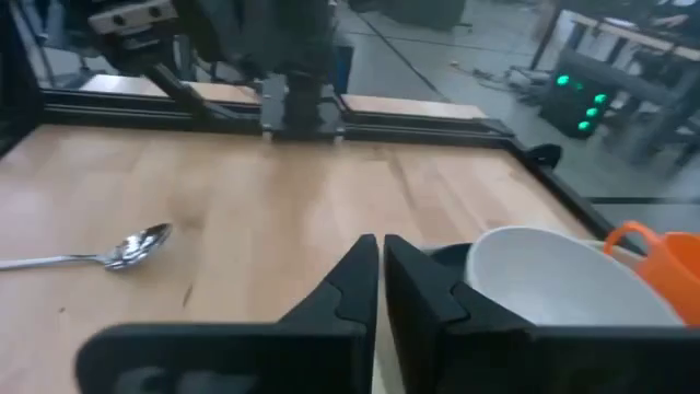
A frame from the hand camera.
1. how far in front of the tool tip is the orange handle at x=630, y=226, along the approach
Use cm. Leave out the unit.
21.5
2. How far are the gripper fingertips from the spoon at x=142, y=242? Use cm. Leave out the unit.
27.7
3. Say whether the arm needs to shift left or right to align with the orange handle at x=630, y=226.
right
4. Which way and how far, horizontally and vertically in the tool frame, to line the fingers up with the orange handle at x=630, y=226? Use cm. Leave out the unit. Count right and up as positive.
(26.4, -9.3)
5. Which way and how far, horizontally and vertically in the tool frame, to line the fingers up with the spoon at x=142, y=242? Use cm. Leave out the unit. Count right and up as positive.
(-19.2, -9.1)
